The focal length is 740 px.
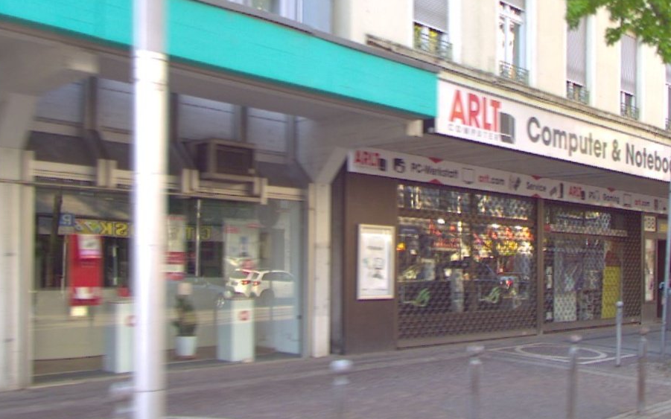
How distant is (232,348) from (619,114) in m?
11.8

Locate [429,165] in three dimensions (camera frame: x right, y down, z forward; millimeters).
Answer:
(1630, -723, 12938)

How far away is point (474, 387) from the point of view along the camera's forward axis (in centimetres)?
881

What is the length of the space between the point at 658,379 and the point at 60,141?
8171 mm

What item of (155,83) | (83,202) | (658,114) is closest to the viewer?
(155,83)

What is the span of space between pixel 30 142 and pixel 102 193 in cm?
571

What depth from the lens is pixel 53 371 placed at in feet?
30.5

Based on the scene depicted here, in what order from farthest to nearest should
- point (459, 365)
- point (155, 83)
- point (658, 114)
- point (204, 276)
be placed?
point (658, 114), point (204, 276), point (459, 365), point (155, 83)

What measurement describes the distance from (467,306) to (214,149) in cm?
652

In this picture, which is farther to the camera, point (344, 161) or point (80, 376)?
point (344, 161)

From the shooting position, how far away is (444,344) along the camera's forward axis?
12.7 m

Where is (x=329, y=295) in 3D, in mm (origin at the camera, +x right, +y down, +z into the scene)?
(-96, 1318, 11630)

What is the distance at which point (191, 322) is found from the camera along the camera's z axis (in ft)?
40.5

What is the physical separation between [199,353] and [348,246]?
288cm

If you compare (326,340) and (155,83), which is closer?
(155,83)

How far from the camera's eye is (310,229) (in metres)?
11.2

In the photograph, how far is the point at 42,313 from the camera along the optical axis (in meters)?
10.7

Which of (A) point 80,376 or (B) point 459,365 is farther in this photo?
(B) point 459,365

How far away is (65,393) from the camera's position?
783 centimetres

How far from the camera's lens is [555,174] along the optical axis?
15690 millimetres

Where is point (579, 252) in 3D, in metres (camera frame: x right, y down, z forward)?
(5.69, 0.98, 17.17)

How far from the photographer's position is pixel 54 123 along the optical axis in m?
9.21

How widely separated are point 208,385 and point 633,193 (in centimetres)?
1331
